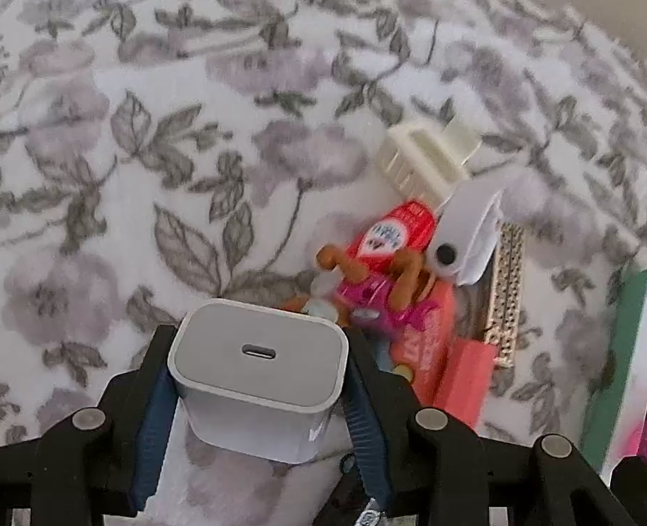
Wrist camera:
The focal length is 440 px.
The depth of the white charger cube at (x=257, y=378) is 9.6 centimetres.
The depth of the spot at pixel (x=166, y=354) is 10.1 centimetres.
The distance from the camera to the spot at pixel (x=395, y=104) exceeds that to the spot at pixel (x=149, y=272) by 5.5 centimetres.
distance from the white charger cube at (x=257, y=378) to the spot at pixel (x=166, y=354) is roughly 2.4 centimetres
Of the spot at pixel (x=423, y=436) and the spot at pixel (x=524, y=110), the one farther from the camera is the spot at pixel (x=524, y=110).
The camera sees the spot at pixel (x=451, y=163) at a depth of 23.7 centimetres.
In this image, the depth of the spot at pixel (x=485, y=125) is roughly 27.5 centimetres.
